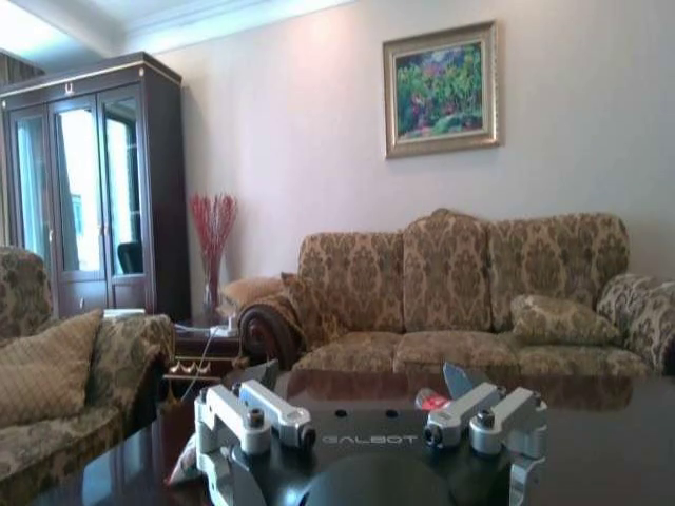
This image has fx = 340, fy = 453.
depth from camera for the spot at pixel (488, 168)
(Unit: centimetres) 239 centimeters.
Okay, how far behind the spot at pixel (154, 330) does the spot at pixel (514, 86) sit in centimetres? 83 centimeters.
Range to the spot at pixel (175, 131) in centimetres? 294 centimeters.
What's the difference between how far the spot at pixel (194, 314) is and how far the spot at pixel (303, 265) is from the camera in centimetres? 62 centimeters.
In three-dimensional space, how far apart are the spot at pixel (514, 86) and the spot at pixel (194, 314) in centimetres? 287 centimeters.
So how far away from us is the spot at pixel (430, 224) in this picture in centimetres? 228 centimeters.
